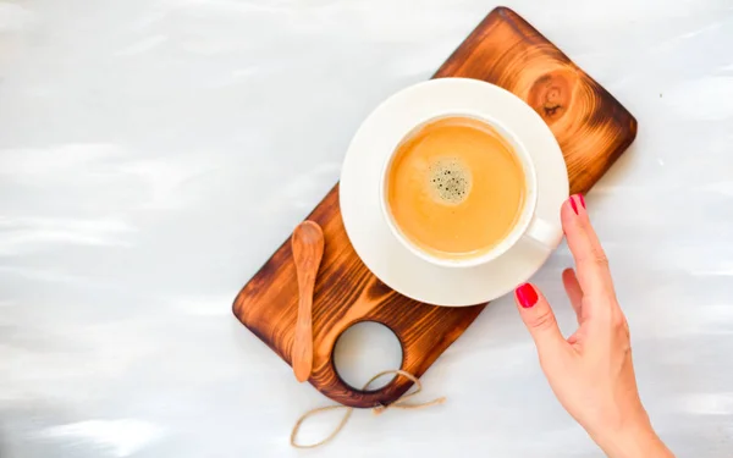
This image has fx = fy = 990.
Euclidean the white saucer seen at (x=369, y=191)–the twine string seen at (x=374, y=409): 6.5 inches
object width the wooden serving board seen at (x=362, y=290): 5.1 inches
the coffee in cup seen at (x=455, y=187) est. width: 3.7 inches
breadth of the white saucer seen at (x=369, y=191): 5.9 inches
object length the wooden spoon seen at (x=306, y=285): 4.3 inches
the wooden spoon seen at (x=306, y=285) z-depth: 26.8 inches
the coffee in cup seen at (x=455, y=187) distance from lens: 25.3 inches
